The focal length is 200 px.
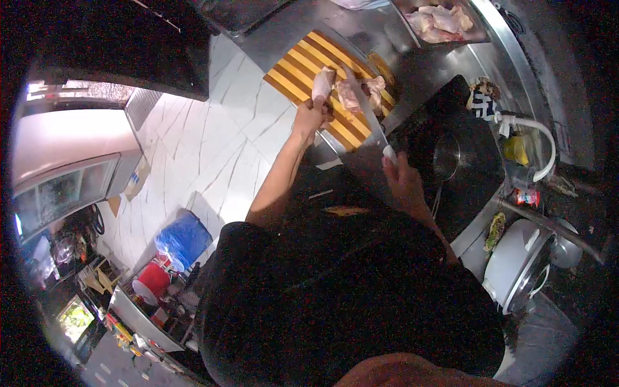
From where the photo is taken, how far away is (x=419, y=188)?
1.535ft

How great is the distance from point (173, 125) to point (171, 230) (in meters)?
0.788

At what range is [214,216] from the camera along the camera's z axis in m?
1.439

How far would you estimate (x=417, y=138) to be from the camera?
458 mm

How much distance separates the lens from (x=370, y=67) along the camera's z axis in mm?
426

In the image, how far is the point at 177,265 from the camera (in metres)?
1.113

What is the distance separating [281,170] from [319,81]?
0.217 metres

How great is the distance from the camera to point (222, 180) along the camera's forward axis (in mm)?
1325

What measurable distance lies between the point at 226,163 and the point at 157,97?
92.0 centimetres

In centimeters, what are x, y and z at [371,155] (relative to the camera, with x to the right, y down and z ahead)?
(13.7, -8.3, 47.0)

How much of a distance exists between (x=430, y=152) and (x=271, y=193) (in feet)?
1.370

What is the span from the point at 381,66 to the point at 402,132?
18.7 cm

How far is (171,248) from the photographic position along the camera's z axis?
1.059 m

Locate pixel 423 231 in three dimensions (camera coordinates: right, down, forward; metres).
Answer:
(0.296, 0.117, 0.475)

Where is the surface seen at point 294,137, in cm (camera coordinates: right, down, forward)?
(-3.8, -9.3, 34.7)

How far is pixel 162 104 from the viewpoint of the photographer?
1133mm

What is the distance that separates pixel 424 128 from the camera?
458 millimetres
